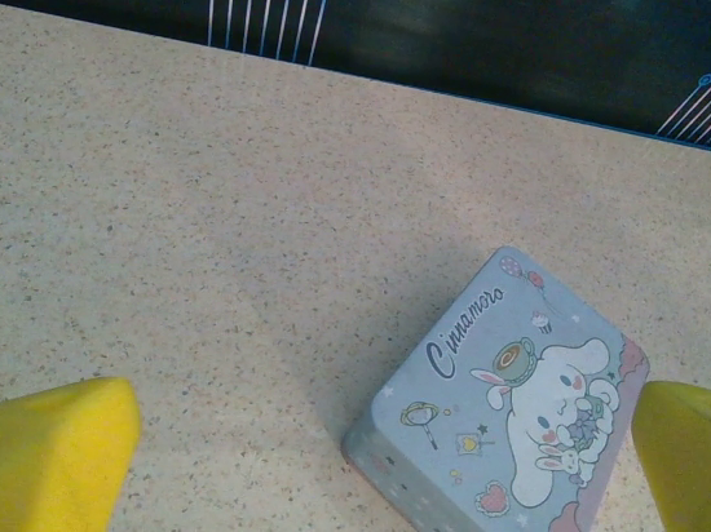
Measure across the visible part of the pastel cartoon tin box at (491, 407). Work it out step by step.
Real span: about 12.6 cm
Endpoints: (418, 347), (600, 498)
Span in pixels = sqrt((600 - 418)^2 + (498 - 347)^2) = 236 px
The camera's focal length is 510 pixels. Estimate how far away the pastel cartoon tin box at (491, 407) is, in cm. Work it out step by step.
Distance = focal length * real span / span in pixels = 510 * 12.6 / 236 = 27.2 cm
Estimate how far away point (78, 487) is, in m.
0.077
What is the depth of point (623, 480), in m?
0.362
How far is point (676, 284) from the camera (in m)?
0.515
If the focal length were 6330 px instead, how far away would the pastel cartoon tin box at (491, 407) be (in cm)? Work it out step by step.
Distance = focal length * real span / span in pixels = 6330 * 12.6 / 236 = 338.0 cm
